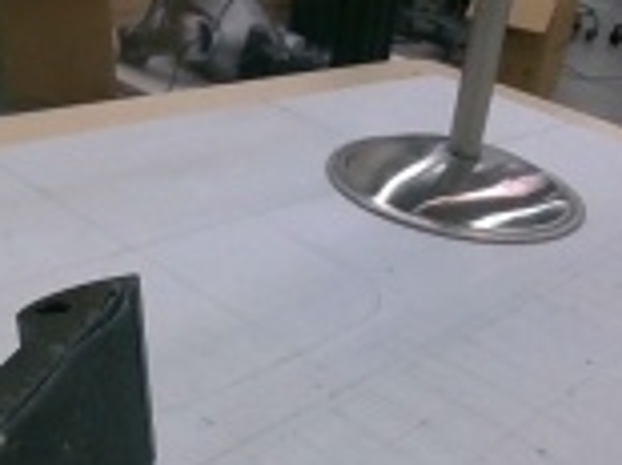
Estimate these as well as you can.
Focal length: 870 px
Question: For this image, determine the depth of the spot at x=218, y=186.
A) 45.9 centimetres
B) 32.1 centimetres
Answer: A)

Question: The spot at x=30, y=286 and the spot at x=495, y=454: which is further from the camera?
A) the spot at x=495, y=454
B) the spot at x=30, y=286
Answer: B)

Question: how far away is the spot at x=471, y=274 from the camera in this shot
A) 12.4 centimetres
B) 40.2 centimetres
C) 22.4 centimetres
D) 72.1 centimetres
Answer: B)

